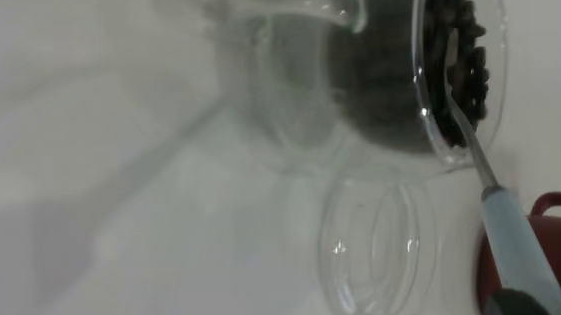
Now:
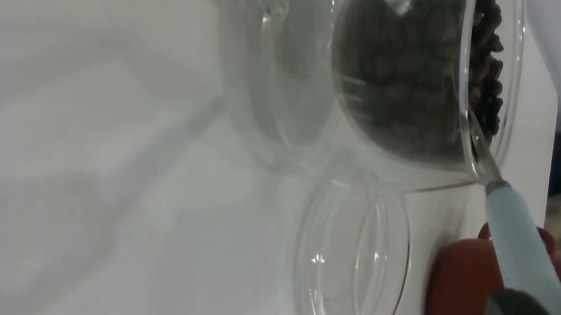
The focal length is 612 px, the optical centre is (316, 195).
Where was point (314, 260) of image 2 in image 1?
[335, 250]
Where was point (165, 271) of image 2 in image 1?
[187, 272]
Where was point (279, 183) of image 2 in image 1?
[291, 186]
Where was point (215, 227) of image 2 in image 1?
[231, 230]
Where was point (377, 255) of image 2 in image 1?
[410, 241]
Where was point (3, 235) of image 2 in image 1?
[41, 253]
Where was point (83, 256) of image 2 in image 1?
[111, 265]
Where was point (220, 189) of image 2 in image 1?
[232, 197]
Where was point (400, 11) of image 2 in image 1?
[356, 30]
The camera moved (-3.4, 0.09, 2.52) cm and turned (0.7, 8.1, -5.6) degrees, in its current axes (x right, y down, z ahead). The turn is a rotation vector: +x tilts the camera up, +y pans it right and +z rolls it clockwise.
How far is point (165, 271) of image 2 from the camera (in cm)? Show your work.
Same point in image 1: (187, 272)
Lens distortion: small
Without the rotation = (187, 272) rotated by (-0.7, -8.1, 5.6) degrees = (85, 265)
Shift in x = 85 - 165 = -80 px
Pixels from centre = 85 - 316 = -231 px
Depth = (focal length * move right - pixels from centre * move ahead) / shift = (612 * (-3.4) - (-231) * 2.52) / (-80) = (-2080.8 - (-582.12)) / (-80) = -1498.68 / (-80) = 18.7 cm
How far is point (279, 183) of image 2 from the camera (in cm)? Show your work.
Same point in image 1: (291, 186)
Lens distortion: small
Without the rotation = (291, 186) rotated by (-0.7, -8.1, 5.6) degrees = (204, 187)
Shift in x = 204 - 279 = -75 px
Pixels from centre = 204 - 316 = -112 px
Depth = (focal length * move right - pixels from centre * move ahead) / shift = (612 * (-3.4) - (-112) * 2.52) / (-75) = (-2080.8 - (-282.24)) / (-75) = -1798.56 / (-75) = 24.0 cm
